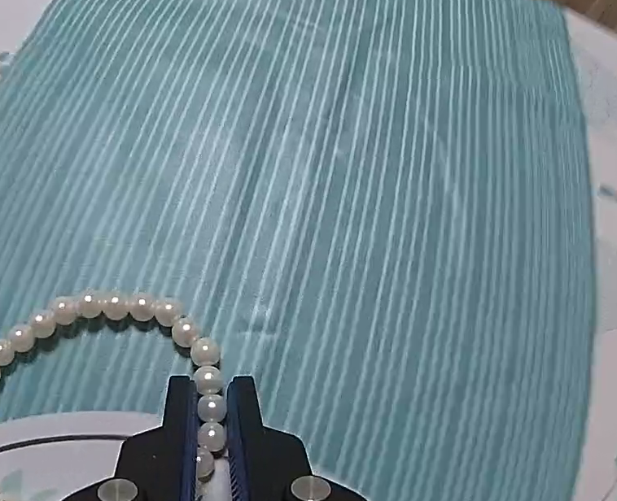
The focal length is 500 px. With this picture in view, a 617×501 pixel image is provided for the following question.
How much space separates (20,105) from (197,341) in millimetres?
105

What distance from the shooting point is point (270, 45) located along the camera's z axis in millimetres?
174

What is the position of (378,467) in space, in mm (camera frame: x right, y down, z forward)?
(21, 58, 128)

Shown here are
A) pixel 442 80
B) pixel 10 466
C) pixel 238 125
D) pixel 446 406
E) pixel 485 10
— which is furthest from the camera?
pixel 485 10

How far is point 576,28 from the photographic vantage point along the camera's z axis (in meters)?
0.221

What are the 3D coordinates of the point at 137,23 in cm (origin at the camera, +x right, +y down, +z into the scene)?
(-6.2, -8.8, 17.0)

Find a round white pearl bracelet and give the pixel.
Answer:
(42, 320)

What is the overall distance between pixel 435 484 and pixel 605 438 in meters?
0.070

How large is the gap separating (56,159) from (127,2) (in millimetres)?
77

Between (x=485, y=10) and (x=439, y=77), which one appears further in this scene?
(x=485, y=10)

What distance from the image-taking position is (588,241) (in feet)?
0.554

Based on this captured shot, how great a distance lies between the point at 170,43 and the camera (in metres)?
0.168

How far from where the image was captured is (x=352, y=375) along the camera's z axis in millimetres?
136

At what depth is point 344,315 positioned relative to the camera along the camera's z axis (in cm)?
14.2

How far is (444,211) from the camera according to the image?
0.526 ft

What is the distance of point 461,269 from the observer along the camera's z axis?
0.504 ft

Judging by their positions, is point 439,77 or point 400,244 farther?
point 439,77

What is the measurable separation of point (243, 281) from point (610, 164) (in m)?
0.165
